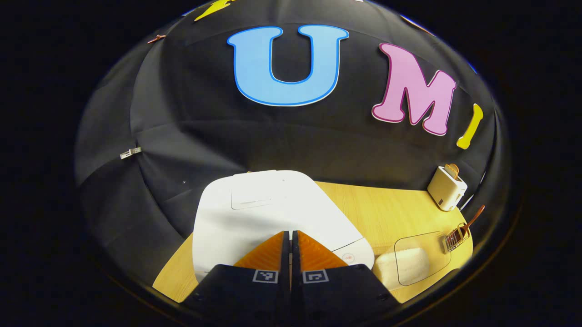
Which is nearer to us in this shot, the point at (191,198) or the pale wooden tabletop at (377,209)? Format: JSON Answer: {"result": "pale wooden tabletop at (377,209)"}
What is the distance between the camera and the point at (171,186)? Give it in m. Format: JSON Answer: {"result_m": 0.518}
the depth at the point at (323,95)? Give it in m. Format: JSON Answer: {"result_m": 0.337}
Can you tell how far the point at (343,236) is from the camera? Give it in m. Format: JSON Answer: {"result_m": 0.162}
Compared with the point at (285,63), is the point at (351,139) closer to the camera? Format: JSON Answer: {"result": false}
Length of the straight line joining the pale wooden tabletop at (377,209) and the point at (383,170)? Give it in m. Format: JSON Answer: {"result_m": 0.180}
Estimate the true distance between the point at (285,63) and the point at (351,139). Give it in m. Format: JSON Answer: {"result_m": 0.326}
